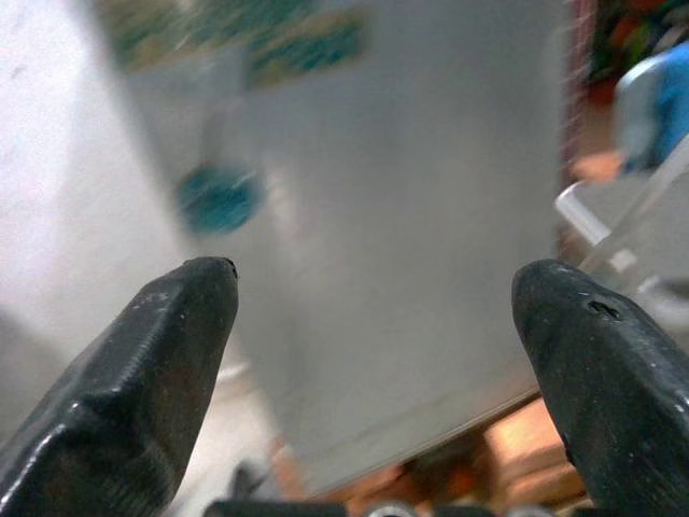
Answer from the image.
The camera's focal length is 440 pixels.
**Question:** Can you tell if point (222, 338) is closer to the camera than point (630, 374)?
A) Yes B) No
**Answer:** B) No

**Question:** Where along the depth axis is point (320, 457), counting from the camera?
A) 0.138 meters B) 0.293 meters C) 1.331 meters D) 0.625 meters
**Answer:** D) 0.625 meters

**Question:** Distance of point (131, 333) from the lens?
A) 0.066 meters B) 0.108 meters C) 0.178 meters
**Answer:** A) 0.066 meters

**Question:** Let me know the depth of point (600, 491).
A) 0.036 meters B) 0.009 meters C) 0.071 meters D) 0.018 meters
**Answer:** C) 0.071 meters

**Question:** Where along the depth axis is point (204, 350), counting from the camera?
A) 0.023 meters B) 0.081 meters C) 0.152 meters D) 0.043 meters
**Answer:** B) 0.081 meters

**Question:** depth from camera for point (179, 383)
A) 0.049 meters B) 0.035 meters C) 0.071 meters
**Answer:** C) 0.071 meters

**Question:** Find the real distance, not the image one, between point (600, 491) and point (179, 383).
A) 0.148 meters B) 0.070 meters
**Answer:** B) 0.070 meters

